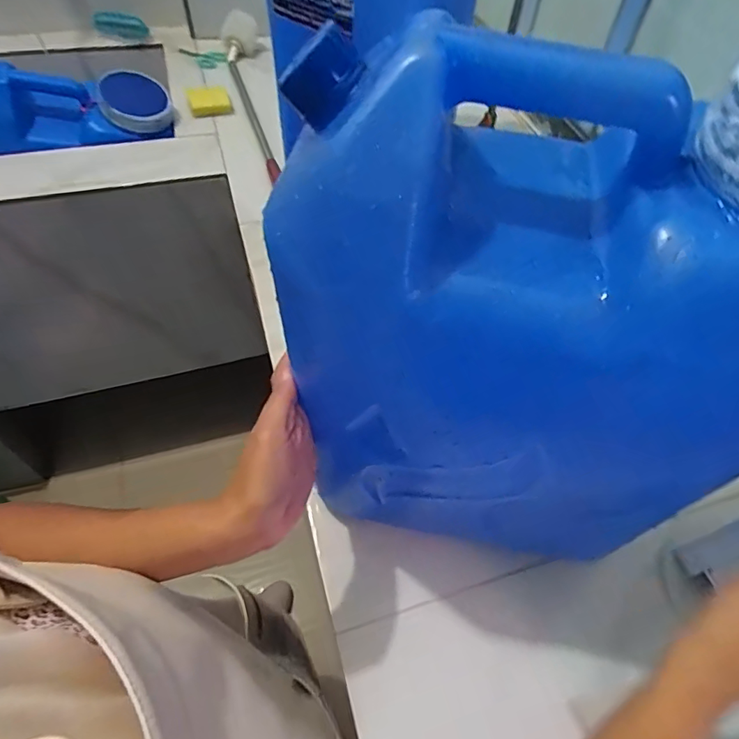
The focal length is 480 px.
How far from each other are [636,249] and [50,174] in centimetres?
87.7

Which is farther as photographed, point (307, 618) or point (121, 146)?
point (307, 618)

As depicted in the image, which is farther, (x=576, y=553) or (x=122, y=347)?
(x=122, y=347)

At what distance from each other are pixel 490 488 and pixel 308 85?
0.265 metres

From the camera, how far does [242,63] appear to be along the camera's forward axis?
1.029 meters

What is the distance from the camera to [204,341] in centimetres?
114.5

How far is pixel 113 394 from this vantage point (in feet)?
3.770

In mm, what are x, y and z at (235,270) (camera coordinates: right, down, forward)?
(-280, -208, 1022)

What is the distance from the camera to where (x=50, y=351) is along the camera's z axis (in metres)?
1.021

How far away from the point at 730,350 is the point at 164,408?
3.991 ft

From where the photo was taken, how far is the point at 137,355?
3.637 feet

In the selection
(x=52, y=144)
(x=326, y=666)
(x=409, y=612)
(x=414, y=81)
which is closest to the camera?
(x=414, y=81)

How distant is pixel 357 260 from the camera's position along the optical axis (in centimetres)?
21.9

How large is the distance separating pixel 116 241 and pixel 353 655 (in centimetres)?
78.8

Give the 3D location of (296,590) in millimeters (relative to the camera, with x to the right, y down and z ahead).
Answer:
(-182, 558, 1222)

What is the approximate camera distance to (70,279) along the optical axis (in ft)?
3.001

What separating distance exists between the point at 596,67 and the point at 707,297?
109 mm

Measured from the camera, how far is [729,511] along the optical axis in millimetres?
417

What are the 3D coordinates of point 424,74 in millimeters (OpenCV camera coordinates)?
(23, -121, 198)

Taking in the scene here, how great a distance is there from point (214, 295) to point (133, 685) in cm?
94.2

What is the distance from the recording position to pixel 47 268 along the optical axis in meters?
0.877

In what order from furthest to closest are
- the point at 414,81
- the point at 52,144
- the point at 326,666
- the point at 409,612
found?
the point at 326,666, the point at 52,144, the point at 409,612, the point at 414,81
